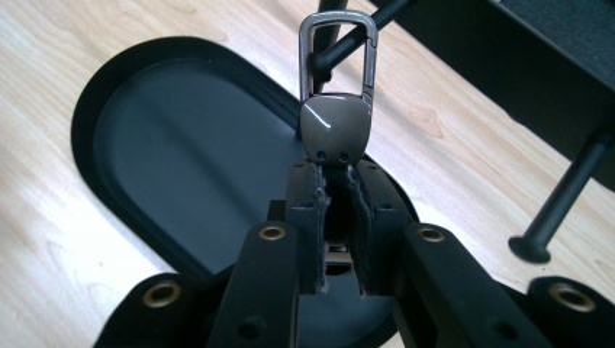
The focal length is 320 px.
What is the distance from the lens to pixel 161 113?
26.7 cm

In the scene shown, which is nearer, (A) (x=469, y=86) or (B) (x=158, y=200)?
(B) (x=158, y=200)

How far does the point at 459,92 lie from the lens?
1.009 ft

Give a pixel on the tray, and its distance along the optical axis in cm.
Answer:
(102, 109), 26.3 cm

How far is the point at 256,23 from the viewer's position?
0.300 metres

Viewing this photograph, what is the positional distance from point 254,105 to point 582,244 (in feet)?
1.049

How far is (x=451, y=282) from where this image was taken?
58mm

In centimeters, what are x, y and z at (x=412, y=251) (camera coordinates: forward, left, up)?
(6.9, -2.3, -1.7)

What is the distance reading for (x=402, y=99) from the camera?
0.980 feet

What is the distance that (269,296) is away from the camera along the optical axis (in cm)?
5.4

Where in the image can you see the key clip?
(337,87)

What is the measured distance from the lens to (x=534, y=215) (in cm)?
28.4

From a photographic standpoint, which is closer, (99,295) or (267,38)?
(99,295)

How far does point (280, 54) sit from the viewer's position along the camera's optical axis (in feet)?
0.969

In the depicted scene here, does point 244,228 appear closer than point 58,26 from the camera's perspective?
Yes

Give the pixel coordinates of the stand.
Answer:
(356, 39)

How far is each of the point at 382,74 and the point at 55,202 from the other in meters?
0.299

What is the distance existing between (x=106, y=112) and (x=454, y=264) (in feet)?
0.951

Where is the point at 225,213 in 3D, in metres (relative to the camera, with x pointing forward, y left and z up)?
(0.254, 0.065, -0.032)

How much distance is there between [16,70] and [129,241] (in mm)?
179
